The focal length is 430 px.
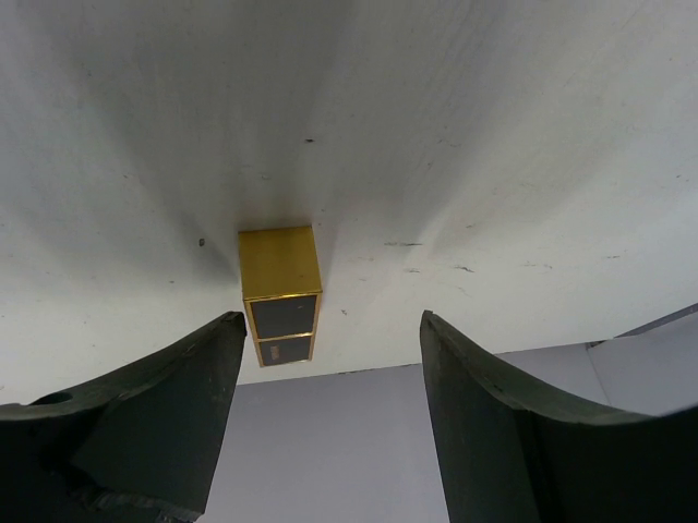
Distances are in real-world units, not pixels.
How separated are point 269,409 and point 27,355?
19.4cm

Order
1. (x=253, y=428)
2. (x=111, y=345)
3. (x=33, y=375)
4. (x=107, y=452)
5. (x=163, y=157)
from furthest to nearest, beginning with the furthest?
(x=253, y=428), (x=33, y=375), (x=111, y=345), (x=163, y=157), (x=107, y=452)

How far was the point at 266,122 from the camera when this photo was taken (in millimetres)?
93

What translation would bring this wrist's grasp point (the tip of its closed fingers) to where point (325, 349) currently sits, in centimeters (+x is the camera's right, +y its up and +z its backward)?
(-0.9, -3.5, -12.3)

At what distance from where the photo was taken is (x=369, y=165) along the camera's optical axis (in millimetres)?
112

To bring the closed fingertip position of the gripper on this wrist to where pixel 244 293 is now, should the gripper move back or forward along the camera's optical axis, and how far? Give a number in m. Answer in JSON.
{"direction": "back", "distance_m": 0.032}

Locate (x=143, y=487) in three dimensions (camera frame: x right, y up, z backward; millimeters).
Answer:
(-37, -40, -76)

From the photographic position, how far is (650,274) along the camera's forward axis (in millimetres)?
244

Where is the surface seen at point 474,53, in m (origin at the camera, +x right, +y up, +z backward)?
(0.025, 0.043, -0.086)

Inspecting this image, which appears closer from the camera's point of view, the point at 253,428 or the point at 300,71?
the point at 300,71

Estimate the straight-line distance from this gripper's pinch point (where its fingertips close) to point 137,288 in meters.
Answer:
0.071

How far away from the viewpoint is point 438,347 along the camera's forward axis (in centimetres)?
11.4

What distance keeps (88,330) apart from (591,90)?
0.199m

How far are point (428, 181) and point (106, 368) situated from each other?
0.206 meters

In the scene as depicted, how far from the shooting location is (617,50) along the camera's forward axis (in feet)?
0.298

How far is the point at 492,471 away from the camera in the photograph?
0.241 feet

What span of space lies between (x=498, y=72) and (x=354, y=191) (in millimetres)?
48

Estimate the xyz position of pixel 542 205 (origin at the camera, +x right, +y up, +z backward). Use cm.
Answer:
(6.7, 2.2, -14.8)

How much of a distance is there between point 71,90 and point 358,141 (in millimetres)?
59

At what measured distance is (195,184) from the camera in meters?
0.107

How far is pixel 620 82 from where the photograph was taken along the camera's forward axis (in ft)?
0.326

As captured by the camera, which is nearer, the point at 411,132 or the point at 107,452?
the point at 107,452

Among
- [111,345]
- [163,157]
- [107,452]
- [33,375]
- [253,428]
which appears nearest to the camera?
[107,452]

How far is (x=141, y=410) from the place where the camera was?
0.075m

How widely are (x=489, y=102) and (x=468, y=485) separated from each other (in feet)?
0.277

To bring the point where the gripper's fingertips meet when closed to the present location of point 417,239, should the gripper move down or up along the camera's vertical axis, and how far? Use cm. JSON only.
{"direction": "up", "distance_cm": 2.7}

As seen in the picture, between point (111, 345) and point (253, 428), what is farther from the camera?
point (253, 428)
